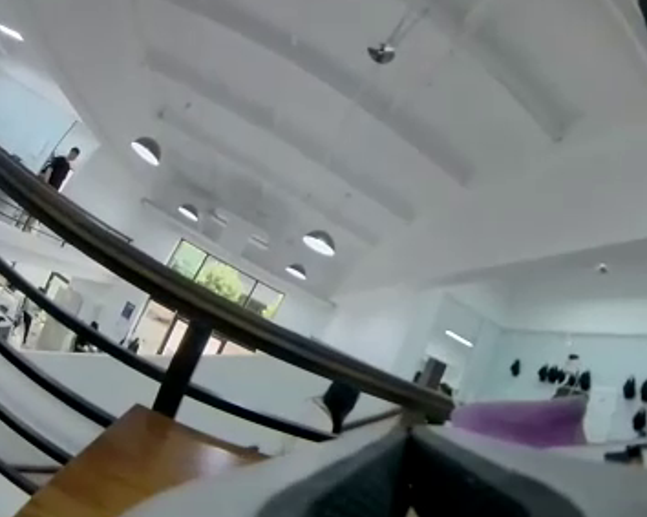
From the lens, point column 611, row 410 is about 1.99 metres away.
The distance between the camera and point column 636, row 198 comes out to 1.24 metres.
Measured point to point, point column 636, row 198 and point column 180, row 108 are 6.98 metres apart.
Along the optical axis, point column 360, row 130 is offset behind point column 510, row 72 by 1.87 metres.
From where the picture was taken, point column 538, row 377 is about 3.29 metres away.
